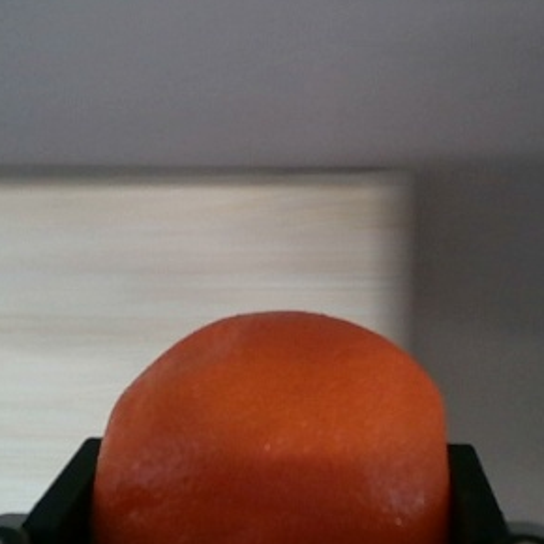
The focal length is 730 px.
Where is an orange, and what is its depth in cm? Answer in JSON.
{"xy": [271, 528], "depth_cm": 11.5}
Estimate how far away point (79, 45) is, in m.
0.251
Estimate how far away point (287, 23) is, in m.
0.242
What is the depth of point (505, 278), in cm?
27.7
